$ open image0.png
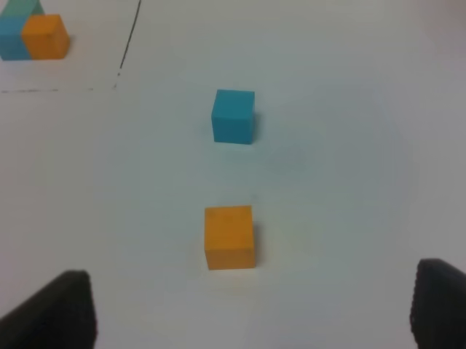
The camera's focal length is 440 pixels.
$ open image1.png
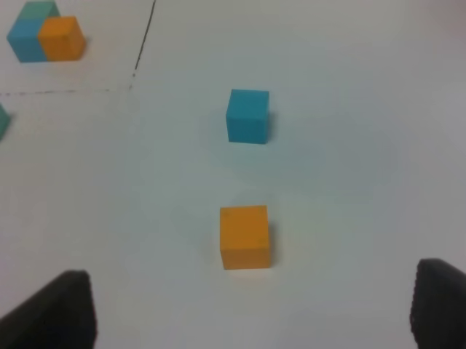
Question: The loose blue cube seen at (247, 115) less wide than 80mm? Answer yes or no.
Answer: yes

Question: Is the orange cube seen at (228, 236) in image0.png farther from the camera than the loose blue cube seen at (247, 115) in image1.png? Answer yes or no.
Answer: no

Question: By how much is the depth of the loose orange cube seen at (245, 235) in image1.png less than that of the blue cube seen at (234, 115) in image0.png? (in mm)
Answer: 84mm

